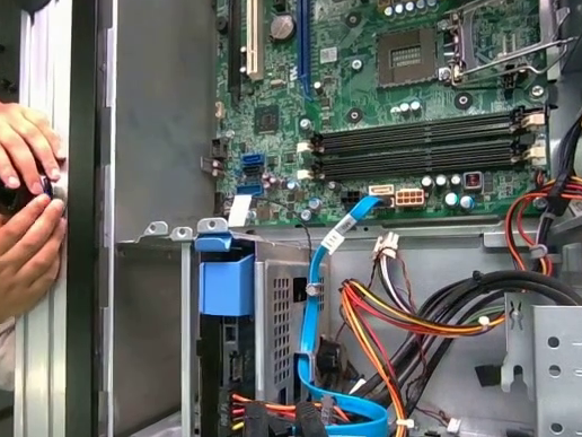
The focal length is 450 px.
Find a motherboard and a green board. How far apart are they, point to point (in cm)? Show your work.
Motherboard: pixel (393, 85), depth ≈ 32.4 cm
Green board: pixel (345, 61), depth ≈ 34.2 cm
Difference across the image ≈ 4.0 cm
Depth difference = 34.2 - 32.4 = 1.8 cm
Straight-line distance = √(difference across the image² + depth difference²) = √(4.0² + 1.8²) = 4.4 cm
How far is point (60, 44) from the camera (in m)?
0.49
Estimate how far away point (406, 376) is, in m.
0.27
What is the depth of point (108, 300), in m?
0.24
